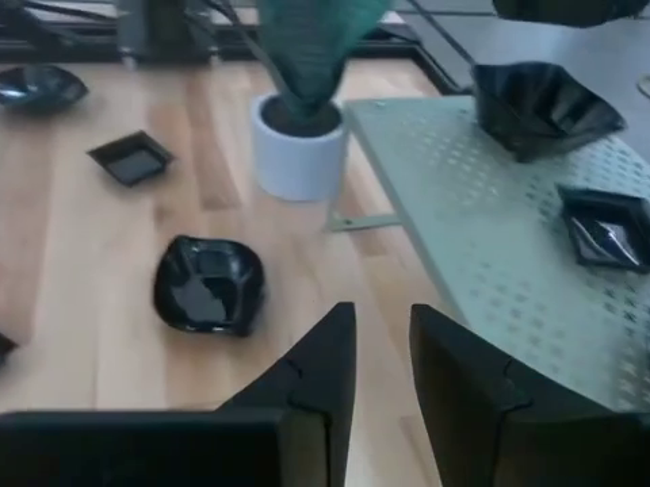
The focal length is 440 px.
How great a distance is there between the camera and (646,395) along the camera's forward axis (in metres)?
0.194

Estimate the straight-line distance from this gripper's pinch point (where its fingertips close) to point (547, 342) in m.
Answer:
0.141

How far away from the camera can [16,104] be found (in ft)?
1.554

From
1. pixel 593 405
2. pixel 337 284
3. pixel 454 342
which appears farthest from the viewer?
pixel 337 284

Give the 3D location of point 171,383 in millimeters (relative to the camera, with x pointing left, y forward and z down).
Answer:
(108, 312, 99)

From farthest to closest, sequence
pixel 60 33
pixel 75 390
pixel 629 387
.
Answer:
pixel 60 33, pixel 75 390, pixel 629 387

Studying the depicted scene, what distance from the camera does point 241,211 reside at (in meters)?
0.431

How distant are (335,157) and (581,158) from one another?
0.210 m

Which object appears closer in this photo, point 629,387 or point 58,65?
point 629,387

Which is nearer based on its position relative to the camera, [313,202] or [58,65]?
[313,202]

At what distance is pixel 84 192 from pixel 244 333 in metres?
0.229

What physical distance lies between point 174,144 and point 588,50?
10.711 ft

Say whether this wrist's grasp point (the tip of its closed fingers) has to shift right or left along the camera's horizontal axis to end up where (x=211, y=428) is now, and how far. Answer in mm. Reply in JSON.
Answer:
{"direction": "left", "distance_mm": 24}

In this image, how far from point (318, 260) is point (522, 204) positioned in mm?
186

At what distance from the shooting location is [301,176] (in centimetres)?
42.4

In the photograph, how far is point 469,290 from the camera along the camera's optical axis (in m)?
0.226

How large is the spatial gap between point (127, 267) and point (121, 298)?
31 mm

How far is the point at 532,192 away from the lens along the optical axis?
28.6cm

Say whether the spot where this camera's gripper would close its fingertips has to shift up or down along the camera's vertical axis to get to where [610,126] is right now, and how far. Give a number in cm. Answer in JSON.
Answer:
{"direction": "up", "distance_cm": 9.9}

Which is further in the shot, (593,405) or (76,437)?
(593,405)

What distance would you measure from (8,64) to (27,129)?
0.147m

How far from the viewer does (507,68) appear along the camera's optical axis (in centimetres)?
32.3

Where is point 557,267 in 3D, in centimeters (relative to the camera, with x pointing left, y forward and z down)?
(-13.2, 24.4, 1.3)

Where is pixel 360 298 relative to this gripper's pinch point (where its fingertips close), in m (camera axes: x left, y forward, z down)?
(-0.016, 0.272, 0.028)

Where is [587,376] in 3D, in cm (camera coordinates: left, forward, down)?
(-12.2, 19.8, 6.2)

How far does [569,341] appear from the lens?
21.1 cm

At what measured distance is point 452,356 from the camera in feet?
0.246
